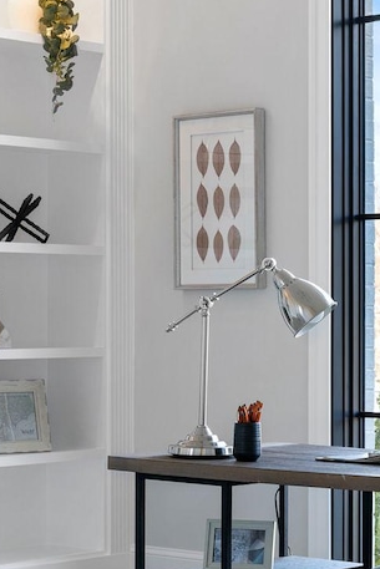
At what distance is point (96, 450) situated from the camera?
6.01 m

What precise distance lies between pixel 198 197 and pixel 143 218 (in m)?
0.34

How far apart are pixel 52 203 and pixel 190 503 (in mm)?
1394

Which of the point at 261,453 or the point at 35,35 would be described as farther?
the point at 35,35

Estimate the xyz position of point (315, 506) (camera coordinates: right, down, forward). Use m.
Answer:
(0.47, 0.83, 5.49)

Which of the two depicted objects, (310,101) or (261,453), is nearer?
(261,453)

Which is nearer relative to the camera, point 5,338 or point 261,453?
point 261,453

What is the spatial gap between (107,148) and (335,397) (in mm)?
1445

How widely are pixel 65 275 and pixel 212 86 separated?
102 cm

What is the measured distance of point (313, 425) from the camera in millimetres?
5517

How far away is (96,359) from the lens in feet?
19.9

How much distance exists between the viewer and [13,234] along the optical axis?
5.92m

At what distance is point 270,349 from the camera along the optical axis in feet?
18.6

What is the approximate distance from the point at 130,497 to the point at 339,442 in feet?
3.39

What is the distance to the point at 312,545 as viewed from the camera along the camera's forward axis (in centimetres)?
549

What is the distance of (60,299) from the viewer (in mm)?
6211

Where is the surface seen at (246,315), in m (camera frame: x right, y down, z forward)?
(0.22, 0.12, 5.76)

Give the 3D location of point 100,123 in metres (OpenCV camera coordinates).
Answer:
(-0.37, -0.67, 6.09)

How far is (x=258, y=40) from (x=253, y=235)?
2.53ft

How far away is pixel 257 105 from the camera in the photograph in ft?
18.8

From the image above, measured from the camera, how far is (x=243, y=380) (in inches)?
227
